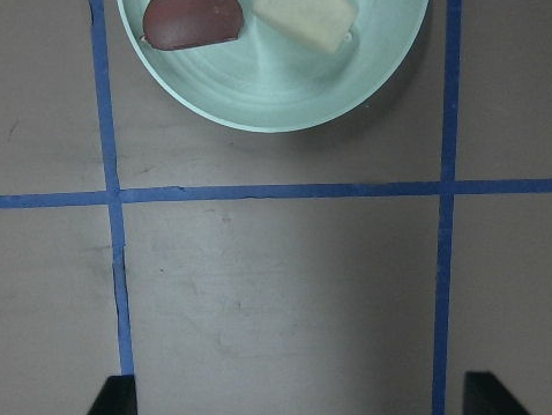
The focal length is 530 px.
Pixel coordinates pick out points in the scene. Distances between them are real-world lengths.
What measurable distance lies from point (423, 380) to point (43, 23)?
0.383 meters

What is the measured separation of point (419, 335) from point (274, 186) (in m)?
0.159

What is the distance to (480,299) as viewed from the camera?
0.404 meters

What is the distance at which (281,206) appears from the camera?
1.278 feet

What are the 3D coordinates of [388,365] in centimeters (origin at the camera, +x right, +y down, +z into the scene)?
(8.6, 12.1, 41.7)

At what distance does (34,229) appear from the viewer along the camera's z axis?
395 millimetres

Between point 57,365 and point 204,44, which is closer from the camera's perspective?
point 204,44

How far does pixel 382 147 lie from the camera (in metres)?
0.379

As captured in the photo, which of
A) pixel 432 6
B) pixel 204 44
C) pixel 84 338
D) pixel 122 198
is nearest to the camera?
pixel 204 44

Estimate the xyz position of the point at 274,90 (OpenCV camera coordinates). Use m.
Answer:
(-0.001, -0.080, 0.366)

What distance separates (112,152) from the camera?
381 mm

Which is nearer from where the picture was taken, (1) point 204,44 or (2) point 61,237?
(1) point 204,44

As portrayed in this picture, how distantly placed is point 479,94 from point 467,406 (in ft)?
0.897

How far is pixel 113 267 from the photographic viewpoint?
0.401m

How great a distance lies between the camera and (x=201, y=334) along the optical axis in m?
0.413

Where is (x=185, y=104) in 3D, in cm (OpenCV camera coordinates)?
(-6.0, -6.8, 34.7)

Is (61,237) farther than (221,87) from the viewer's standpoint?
Yes

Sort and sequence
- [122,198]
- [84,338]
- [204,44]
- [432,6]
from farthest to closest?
[84,338] → [122,198] → [432,6] → [204,44]

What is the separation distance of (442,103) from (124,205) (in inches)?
9.39

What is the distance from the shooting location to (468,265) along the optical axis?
39.8 cm

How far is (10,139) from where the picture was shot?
0.379 m

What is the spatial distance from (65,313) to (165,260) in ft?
0.299

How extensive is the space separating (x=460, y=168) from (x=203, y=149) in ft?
0.599
